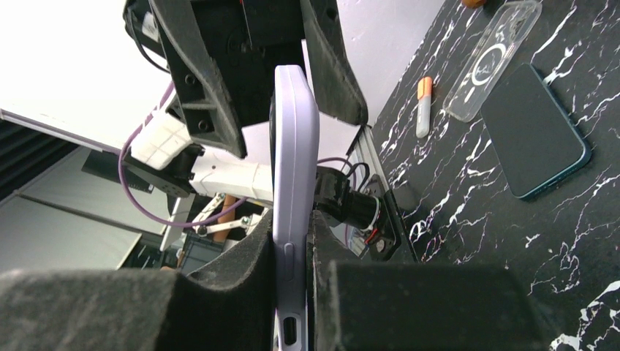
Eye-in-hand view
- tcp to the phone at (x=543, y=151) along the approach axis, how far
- 0.114 metres
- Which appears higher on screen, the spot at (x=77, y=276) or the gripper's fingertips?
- the gripper's fingertips
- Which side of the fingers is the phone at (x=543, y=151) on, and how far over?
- right by 0.218 metres
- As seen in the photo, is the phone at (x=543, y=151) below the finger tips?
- no
